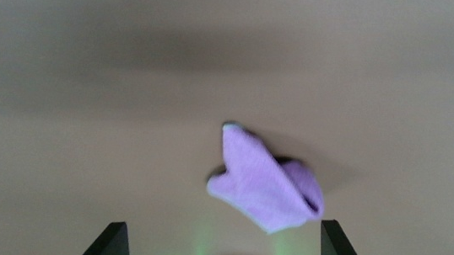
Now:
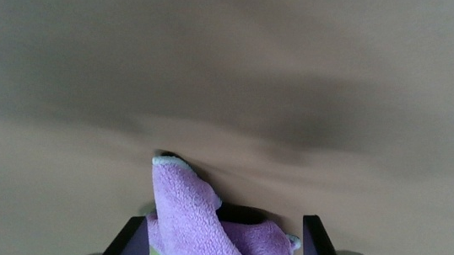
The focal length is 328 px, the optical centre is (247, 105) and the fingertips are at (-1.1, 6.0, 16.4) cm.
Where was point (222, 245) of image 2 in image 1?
[279, 177]
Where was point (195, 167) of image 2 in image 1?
[248, 130]
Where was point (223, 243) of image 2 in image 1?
[279, 176]
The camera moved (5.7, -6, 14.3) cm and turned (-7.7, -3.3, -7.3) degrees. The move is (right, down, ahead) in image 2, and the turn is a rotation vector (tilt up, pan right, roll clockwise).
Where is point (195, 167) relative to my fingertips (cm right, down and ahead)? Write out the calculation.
In image 1: (248, 130)
Lens distortion: small
Without the rotation = (248, 130) rotated by (7.7, 3.3, 7.3) degrees = (267, 87)
Parallax in y = 87 − 167 = -80 px
Pixels from centre = 87 − 105 = -18 px
Depth = (focal length × move down − pixels from centre × move ahead) / parallax = (328 × (-6) − (-18) × 14.3) / (-80) = (-1968 − (-257.4)) / (-80) = -1710.6 / (-80) = 21.4 cm
Right of the camera = (x − centre x) × depth / focal length = (195 − 247) × 21.4 / 328 = -3.4 cm
Down from the camera = (y − centre y) × depth / focal length = (167 − 105) × 21.4 / 328 = 4.0 cm
Offset = (right, down, depth) − fingertips = (-3.4, 4.0, 21.4) − (-1.1, 6.0, 16.4) = (-2.3, -2.0, 5.0) cm
Between the fingers? no
